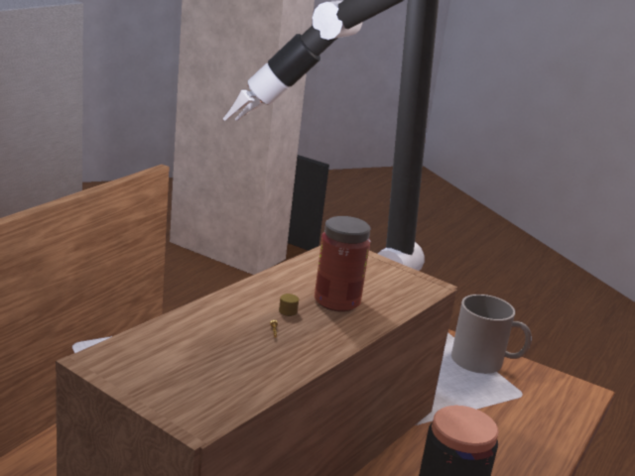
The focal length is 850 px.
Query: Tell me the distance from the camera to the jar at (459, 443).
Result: About 3.3 ft.
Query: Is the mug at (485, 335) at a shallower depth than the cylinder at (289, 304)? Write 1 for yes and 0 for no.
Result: 0
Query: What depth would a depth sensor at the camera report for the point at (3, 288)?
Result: About 4.9 ft.
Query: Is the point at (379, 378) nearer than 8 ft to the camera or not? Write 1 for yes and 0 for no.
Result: 1
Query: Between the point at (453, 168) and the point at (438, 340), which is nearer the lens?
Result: The point at (438, 340).
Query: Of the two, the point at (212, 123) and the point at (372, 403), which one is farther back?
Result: The point at (212, 123).
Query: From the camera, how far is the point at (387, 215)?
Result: About 14.2 ft.
